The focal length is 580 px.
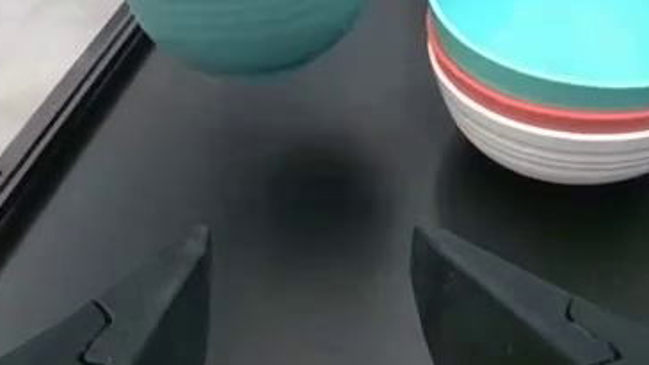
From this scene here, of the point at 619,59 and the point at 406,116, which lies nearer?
the point at 619,59

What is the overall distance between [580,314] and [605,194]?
0.279 meters

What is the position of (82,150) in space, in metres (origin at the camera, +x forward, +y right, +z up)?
(0.427, -0.187, 0.025)

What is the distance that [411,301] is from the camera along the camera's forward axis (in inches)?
11.99

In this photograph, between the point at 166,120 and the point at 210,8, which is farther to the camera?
the point at 166,120

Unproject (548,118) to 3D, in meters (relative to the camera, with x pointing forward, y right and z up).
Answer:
(0.253, 0.094, 0.027)

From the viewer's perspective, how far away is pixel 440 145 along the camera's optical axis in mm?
368

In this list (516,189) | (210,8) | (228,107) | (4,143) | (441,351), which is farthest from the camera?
(4,143)

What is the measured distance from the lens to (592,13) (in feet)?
1.103

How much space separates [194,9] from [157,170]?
0.531ft

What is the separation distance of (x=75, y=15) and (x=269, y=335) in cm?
230.6

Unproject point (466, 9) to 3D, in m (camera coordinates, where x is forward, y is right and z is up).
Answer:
(0.332, 0.080, 0.098)

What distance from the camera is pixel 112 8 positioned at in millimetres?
2229

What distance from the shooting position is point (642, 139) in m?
0.250

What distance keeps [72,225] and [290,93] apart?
181 millimetres

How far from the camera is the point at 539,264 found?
30.7 cm

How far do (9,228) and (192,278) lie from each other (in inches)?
14.38

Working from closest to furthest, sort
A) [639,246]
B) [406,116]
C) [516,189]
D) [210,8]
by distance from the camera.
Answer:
[210,8], [639,246], [516,189], [406,116]

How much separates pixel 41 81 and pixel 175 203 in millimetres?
1892

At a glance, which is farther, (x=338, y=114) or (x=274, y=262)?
(x=338, y=114)

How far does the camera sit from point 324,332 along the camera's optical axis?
0.302 meters

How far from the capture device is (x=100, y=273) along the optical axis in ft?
1.143

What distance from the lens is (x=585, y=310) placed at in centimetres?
7.6
